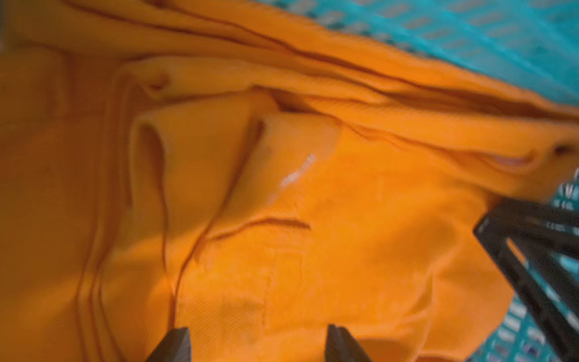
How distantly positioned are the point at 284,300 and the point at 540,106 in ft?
0.51

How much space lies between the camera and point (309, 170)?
125 mm

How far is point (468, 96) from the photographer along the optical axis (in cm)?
13.8

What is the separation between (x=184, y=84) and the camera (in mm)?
94

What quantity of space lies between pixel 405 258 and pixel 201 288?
0.11 metres

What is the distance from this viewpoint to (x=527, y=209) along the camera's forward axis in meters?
0.18

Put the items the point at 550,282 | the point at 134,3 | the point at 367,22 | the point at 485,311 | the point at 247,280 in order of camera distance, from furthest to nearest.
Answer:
the point at 485,311 → the point at 550,282 → the point at 247,280 → the point at 367,22 → the point at 134,3

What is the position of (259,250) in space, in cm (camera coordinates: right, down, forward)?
(-1.4, 2.8, 13.2)

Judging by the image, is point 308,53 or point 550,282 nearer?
point 308,53

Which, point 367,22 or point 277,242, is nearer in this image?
point 367,22

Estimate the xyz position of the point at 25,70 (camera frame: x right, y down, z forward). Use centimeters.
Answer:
(-7.9, -3.1, 8.1)

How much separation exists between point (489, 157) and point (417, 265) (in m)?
0.07

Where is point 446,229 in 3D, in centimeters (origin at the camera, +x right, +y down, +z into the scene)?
(9.1, 2.6, 18.5)

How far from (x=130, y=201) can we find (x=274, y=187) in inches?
2.08

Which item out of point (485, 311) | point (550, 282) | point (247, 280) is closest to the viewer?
point (247, 280)

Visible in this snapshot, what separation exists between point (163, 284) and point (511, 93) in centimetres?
17.2

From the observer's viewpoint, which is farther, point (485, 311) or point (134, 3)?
point (485, 311)

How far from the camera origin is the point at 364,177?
145 mm

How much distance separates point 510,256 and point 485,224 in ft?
0.06

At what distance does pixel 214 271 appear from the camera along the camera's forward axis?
12.4 centimetres

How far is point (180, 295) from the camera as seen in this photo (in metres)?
0.12

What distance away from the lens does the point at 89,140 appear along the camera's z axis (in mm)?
98

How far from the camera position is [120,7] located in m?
0.08
